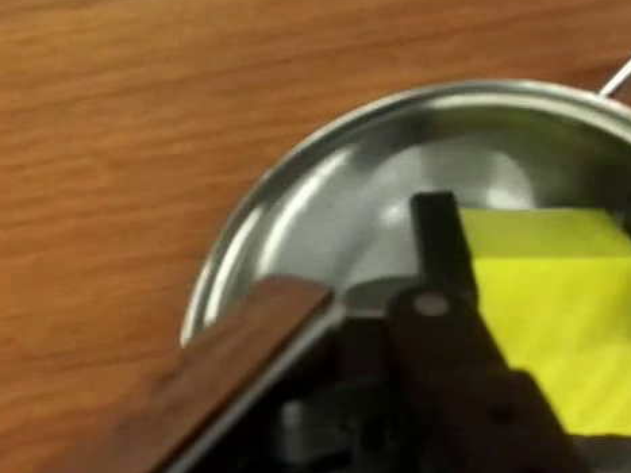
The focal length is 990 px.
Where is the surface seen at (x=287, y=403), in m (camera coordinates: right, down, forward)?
(-0.003, 0.019, 0.114)

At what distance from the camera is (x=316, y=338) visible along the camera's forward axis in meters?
0.121

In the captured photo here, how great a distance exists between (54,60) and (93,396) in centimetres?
6.8

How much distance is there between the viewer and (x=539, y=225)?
16.6cm

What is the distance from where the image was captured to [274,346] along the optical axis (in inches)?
4.61

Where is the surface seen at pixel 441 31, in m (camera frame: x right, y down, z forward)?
(0.024, -0.039, 0.185)

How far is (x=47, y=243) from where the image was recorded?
0.199 meters

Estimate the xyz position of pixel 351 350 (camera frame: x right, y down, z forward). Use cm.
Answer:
(0.5, 1.4, 12.7)

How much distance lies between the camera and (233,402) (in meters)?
0.109

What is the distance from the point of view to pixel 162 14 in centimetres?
18.7

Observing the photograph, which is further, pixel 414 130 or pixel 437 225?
pixel 414 130

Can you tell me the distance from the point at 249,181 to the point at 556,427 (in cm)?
10.8

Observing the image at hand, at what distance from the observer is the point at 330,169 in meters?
0.180

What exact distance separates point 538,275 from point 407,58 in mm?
56

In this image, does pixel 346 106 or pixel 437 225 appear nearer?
pixel 437 225

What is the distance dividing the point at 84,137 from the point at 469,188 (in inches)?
2.93

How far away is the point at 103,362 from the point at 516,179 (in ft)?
0.296

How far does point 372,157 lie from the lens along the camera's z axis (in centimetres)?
18.1

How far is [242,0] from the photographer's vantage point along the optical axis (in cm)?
18.6

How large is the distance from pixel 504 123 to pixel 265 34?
4.8cm
